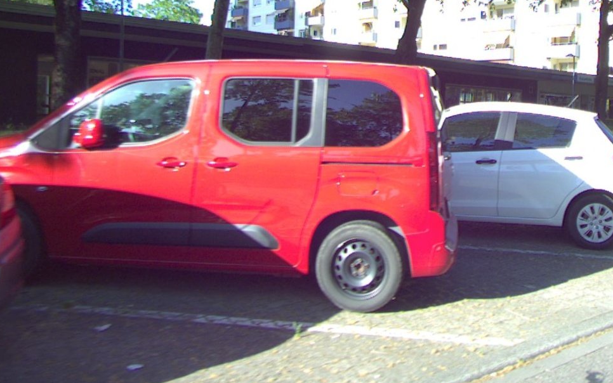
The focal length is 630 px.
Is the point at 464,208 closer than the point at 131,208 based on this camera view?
No

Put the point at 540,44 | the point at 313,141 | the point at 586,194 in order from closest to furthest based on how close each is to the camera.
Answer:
the point at 313,141 → the point at 586,194 → the point at 540,44

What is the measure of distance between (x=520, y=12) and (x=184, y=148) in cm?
5904

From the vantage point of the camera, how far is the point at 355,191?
455 cm

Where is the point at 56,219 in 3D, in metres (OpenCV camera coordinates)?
(-1.87, 0.18, 5.13)

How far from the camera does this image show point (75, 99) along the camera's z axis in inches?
200

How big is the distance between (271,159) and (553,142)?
3590mm

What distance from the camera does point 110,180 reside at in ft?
16.4

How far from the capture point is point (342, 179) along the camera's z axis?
459 cm

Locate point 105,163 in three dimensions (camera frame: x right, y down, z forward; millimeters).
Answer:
(-1480, -217, 4973)

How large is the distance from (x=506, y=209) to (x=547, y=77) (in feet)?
118

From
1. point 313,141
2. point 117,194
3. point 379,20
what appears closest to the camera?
point 313,141

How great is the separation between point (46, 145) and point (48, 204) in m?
0.44

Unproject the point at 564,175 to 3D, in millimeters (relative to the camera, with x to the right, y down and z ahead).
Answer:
(2799, -142, 6585)

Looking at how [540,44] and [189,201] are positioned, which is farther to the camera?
[540,44]

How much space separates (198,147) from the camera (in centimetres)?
481

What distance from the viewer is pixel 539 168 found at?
6634 millimetres

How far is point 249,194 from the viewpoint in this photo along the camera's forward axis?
15.6ft

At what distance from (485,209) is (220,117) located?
3380 mm

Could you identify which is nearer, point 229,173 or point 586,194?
point 229,173

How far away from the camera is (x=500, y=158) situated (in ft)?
22.0

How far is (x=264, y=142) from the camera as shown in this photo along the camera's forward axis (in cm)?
474

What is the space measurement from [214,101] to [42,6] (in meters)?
36.4
